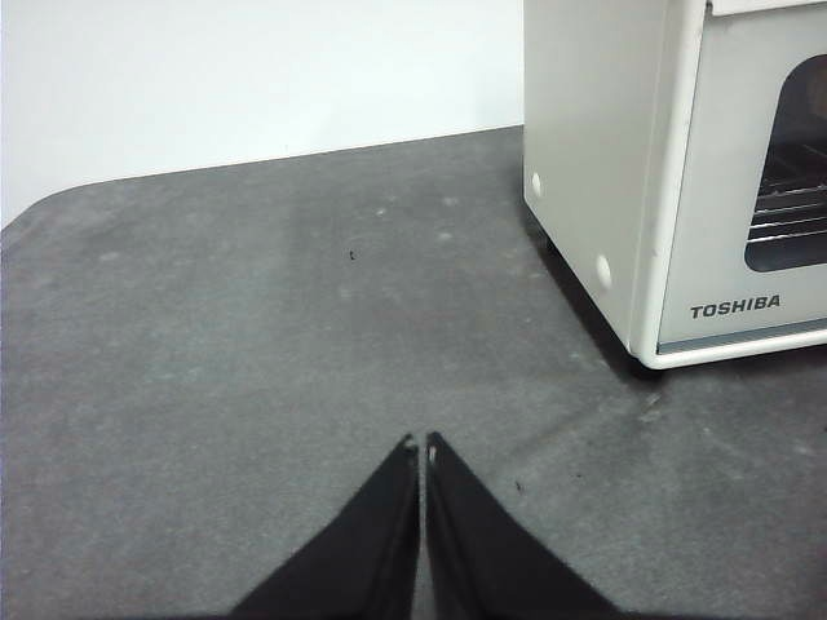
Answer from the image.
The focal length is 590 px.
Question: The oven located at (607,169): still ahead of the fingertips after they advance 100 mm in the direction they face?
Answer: Yes.

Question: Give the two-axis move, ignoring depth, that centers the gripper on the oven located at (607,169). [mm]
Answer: 86 mm to the right, then 37 mm up.

